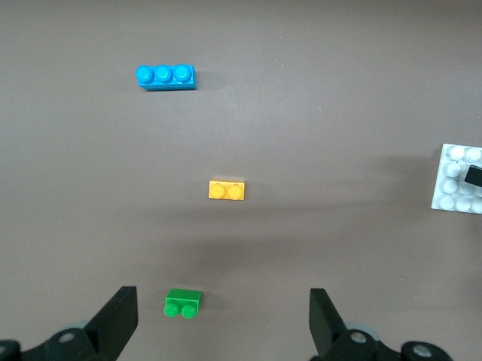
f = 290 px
Forward distance along the approach axis, fingertips to the green brick? A rough figure will do. Answer: 369 mm
Check the distance from my fingertips to the yellow block. A rough figure will do. Answer: 357 mm
sideways and vertical correction to aim the gripper at the green brick? A rough figure will do. Answer: Left: 107 mm / down: 193 mm
